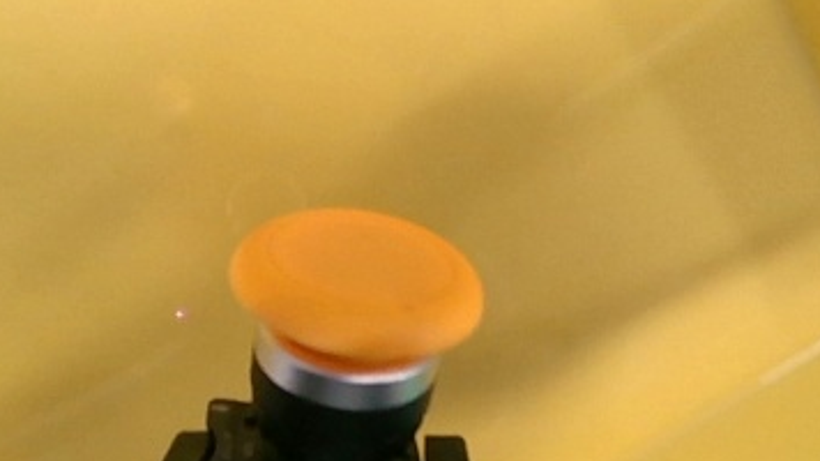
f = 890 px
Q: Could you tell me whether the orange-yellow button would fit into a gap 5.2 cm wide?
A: Yep
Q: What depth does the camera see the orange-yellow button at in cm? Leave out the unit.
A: 12.7
